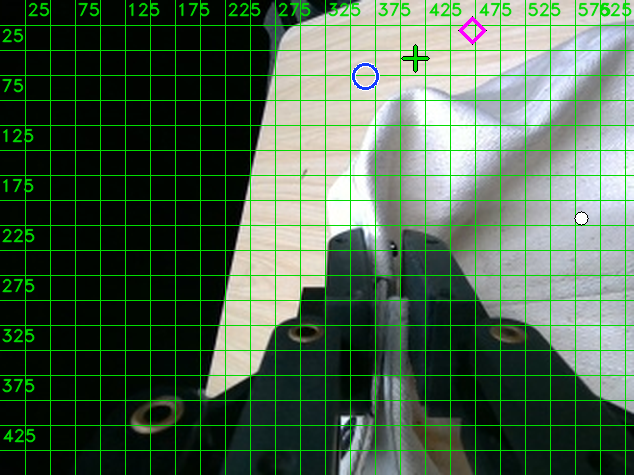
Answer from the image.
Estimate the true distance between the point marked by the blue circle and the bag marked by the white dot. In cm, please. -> 39.0
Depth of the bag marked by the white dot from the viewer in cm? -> 14.2
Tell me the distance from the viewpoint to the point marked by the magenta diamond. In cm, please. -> 39.8
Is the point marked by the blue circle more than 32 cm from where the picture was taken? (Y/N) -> Y
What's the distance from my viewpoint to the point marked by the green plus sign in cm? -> 44.1
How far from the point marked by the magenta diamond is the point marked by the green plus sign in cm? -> 6.4
